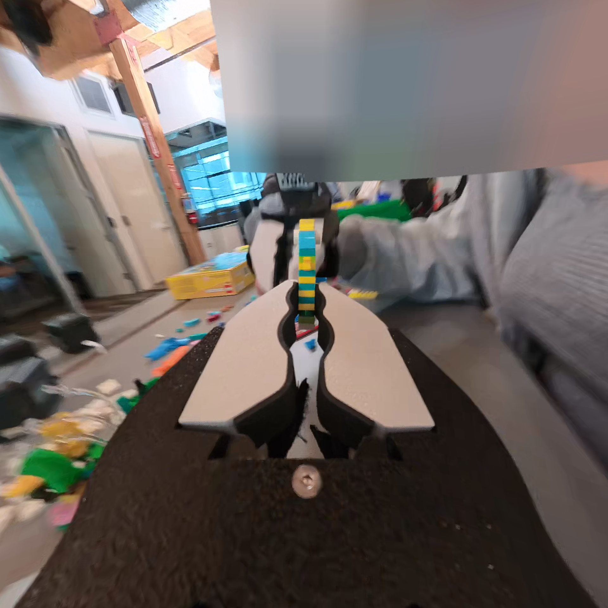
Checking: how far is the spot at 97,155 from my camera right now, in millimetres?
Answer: The camera is 3774 millimetres from the spot at 97,155.
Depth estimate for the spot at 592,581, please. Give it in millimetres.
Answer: The camera is 108 millimetres from the spot at 592,581.
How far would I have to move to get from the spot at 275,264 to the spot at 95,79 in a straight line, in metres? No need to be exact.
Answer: The distance is about 5.70 metres.
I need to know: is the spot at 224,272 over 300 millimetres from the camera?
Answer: Yes.
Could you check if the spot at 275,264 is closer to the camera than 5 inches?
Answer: No.
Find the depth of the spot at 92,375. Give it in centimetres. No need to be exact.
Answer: Estimated at 37 centimetres.
